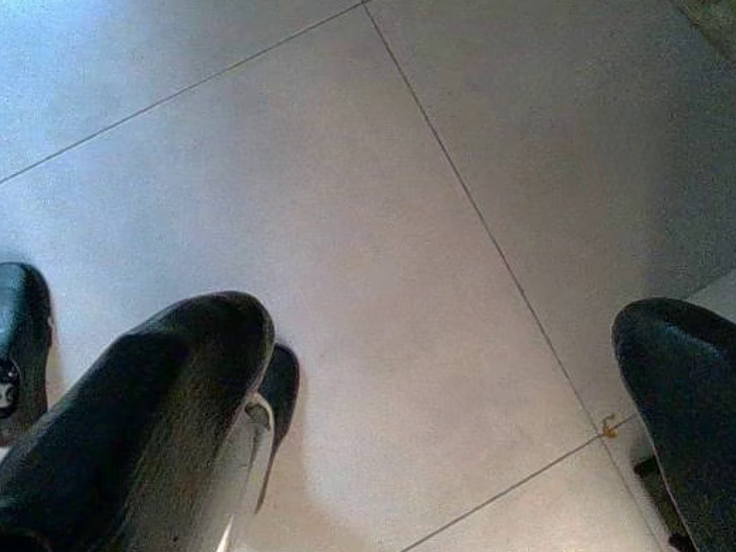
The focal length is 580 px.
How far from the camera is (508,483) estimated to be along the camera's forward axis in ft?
2.025

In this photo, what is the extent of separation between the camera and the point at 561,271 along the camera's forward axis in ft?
2.058

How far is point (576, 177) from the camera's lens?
63.6cm

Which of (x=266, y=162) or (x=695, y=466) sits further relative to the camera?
(x=266, y=162)

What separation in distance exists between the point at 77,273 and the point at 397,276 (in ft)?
1.163

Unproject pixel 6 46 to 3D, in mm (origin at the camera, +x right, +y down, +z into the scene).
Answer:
(-405, -259, 642)

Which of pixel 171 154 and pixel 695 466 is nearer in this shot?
pixel 695 466

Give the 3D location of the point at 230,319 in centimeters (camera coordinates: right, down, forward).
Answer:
(-2.2, 0.7, 9.0)

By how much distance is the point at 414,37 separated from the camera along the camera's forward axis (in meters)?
0.641

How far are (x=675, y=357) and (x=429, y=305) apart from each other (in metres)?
0.562

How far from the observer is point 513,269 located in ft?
2.097

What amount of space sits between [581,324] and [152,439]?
61.7cm

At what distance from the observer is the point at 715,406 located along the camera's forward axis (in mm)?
72

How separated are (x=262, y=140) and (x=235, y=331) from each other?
1.913ft

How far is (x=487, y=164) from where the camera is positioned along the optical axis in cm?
64.0

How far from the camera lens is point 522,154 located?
0.640 meters

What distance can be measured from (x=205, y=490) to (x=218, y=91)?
2.067ft

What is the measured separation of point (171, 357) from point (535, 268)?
605 mm

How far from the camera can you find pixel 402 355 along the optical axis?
64.0 centimetres

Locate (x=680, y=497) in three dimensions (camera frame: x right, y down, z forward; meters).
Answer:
(0.047, 0.033, 0.083)
